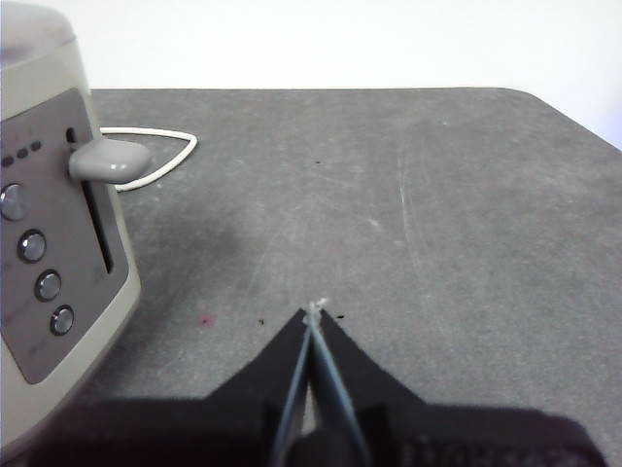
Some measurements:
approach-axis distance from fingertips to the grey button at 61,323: 5.6cm
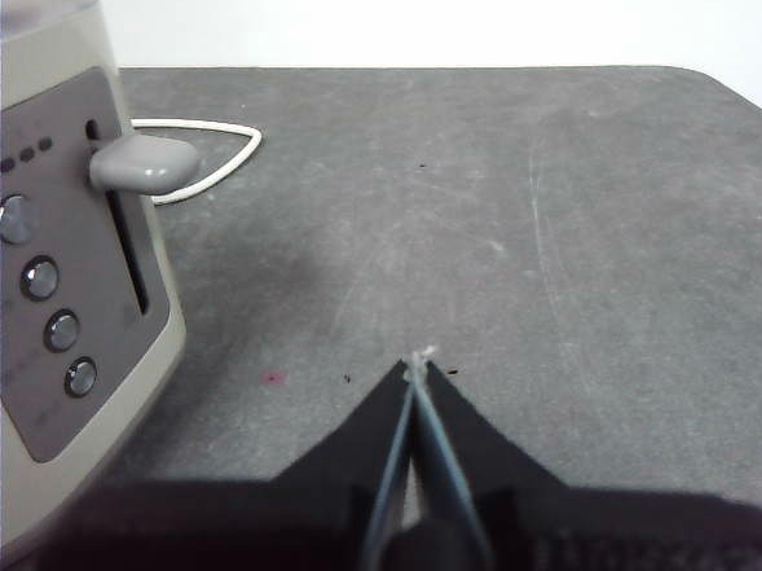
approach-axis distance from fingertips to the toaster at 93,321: 6.5cm
